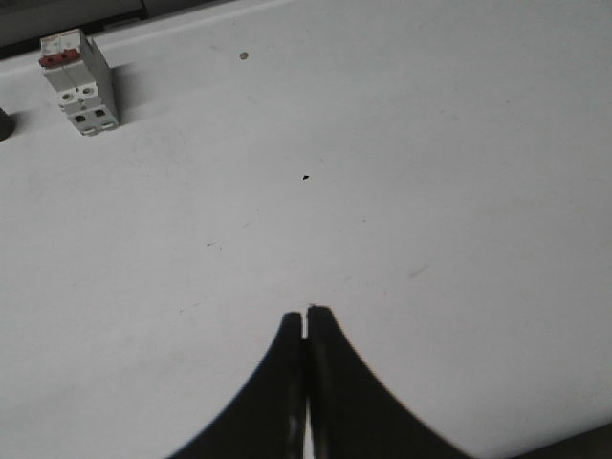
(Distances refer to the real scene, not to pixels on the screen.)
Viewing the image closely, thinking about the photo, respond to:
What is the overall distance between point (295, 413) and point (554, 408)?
0.292 metres

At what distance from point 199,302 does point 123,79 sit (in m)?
0.283

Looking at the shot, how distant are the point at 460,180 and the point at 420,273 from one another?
0.098 m

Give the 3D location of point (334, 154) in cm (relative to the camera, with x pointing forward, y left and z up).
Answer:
(43.2, -2.3, 6.0)

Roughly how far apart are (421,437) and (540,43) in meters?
0.523

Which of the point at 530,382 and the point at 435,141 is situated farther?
the point at 435,141

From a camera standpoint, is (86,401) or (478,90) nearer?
(86,401)

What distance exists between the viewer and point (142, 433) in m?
0.319

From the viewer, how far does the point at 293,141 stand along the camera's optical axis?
44.4 cm

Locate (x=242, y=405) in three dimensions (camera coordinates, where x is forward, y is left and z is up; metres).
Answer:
(0.074, 0.011, -0.029)

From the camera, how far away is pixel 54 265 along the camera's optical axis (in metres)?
0.394

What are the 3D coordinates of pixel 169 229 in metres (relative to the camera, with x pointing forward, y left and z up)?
(0.404, 0.120, -0.009)

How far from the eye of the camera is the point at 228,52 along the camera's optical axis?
1.702ft

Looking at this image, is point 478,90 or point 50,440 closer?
point 50,440

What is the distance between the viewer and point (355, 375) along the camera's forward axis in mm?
83

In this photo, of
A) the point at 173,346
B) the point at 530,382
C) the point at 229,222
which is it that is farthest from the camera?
the point at 229,222

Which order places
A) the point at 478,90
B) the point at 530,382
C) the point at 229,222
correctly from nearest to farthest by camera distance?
the point at 530,382 → the point at 229,222 → the point at 478,90

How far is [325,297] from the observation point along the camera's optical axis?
0.358 metres

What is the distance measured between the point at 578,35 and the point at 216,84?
379mm

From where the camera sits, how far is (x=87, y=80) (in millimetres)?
437

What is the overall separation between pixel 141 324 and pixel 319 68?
0.307 metres

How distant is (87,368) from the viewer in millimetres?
346

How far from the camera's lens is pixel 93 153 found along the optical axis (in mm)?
456
